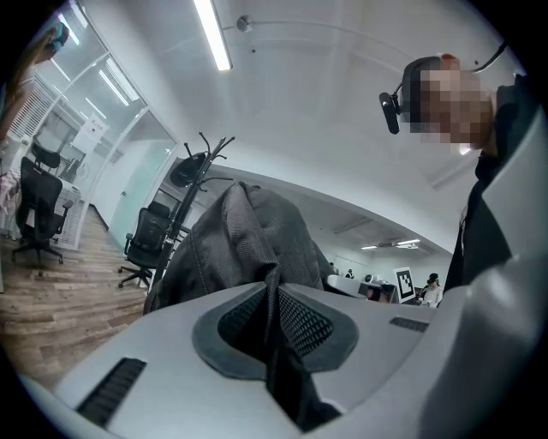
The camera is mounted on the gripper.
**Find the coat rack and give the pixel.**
195,185

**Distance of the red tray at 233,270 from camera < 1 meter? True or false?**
I can't answer that: there isn't a red tray in the photo.

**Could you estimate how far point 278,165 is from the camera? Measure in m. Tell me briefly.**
Somewhere near 1.93 meters.

